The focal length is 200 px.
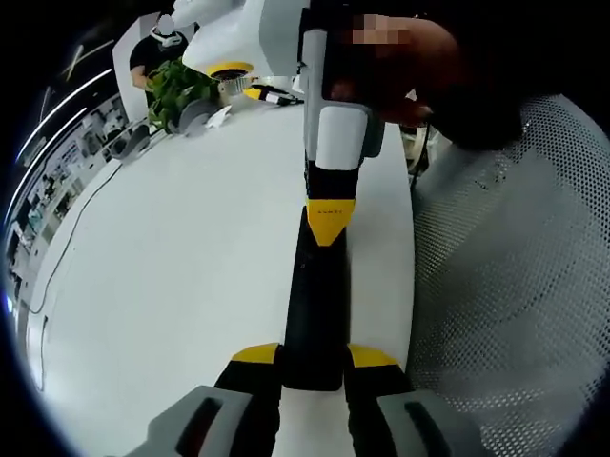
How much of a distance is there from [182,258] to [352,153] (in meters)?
0.171

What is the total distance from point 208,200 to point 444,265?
0.802 feet

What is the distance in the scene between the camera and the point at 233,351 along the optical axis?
11.5 cm

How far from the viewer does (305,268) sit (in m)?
0.144

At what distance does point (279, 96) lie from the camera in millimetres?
403

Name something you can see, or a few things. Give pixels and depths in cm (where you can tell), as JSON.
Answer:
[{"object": "remote control", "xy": [315, 305], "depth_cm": 12.7}, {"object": "green plant", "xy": [177, 86]}, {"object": "white worktop", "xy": [181, 267], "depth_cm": 15.5}, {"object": "grey mesh chair", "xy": [516, 285]}]

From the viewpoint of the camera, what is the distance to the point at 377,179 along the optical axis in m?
0.218

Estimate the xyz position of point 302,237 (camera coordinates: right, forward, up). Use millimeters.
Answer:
(-10, 158, 5)

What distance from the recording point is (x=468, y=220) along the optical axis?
12.0cm

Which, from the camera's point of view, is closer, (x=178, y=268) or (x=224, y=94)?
(x=178, y=268)

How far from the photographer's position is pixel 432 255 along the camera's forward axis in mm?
146

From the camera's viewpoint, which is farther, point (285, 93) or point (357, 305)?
point (285, 93)

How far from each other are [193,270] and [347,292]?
130 mm

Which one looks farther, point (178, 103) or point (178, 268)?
point (178, 103)

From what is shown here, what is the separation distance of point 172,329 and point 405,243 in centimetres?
21.0

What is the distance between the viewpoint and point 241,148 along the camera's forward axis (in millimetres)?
283

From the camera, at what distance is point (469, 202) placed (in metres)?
0.123

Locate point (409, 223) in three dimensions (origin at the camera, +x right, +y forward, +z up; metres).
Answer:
(0.090, 0.177, 0.019)
